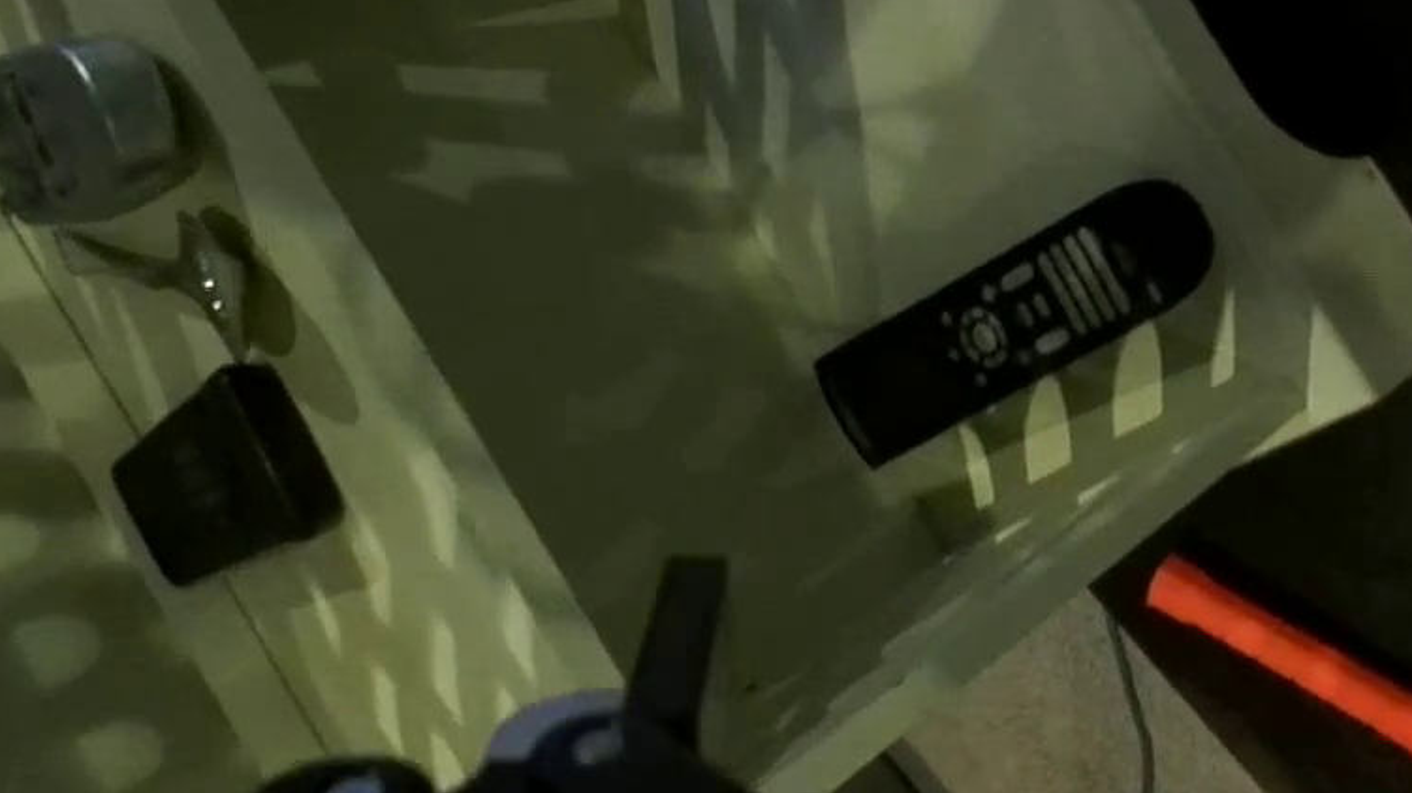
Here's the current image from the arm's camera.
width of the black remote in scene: 5.4 centimetres
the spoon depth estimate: 36.6 centimetres
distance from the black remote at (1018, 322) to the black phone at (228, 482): 31.6 centimetres
